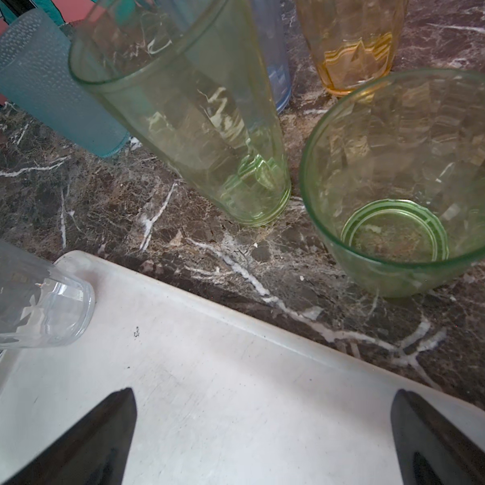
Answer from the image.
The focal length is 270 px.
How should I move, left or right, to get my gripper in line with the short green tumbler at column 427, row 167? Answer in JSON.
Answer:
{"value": "right"}
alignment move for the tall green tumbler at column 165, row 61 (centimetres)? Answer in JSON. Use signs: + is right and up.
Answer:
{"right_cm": -3.5, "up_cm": 10.0}
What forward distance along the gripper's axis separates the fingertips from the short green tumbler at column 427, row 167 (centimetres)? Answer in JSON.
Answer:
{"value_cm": 9.1}
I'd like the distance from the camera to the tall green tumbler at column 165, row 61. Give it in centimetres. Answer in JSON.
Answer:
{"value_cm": 9.7}
